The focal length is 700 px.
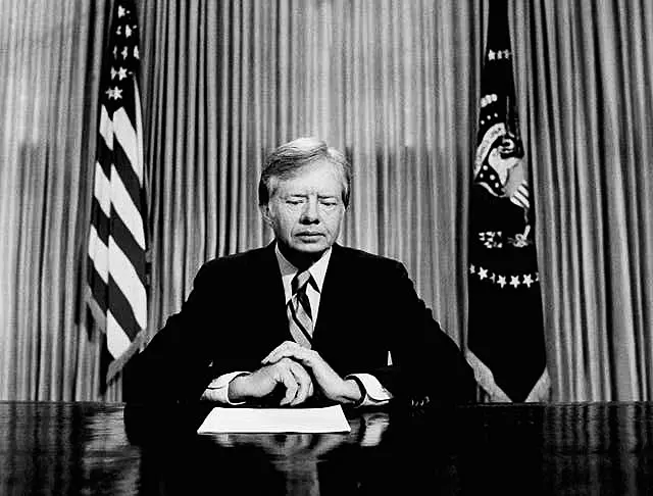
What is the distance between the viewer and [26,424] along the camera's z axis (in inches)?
45.7

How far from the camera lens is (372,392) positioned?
1676 mm

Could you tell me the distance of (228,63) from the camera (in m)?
3.65

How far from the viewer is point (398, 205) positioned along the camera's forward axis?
11.4 feet

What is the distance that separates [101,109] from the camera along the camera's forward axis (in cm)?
357

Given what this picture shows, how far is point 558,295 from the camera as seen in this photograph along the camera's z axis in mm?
3295

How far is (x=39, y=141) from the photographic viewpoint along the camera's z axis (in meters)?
3.70

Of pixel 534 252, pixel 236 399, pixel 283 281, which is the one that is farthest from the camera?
pixel 534 252

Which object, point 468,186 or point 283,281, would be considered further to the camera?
point 468,186

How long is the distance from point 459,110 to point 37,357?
97.1 inches

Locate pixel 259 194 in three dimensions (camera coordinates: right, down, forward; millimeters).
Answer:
(-201, -161, 2121)

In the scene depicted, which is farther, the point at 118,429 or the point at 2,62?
the point at 2,62

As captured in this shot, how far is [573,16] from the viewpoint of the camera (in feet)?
11.1

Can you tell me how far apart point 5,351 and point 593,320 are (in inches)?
115

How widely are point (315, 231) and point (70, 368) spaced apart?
2.12 metres

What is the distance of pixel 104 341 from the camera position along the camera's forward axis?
3510mm

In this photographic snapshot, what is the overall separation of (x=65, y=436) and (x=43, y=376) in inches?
110

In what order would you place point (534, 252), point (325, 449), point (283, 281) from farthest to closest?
point (534, 252), point (283, 281), point (325, 449)

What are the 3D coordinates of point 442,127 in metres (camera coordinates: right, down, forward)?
(0.57, -0.60, 3.48)

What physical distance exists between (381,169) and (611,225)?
1.12 meters

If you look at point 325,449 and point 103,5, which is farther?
point 103,5

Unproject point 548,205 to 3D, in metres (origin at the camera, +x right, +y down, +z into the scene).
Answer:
(1.05, -0.20, 3.33)

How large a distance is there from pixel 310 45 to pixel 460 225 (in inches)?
47.4
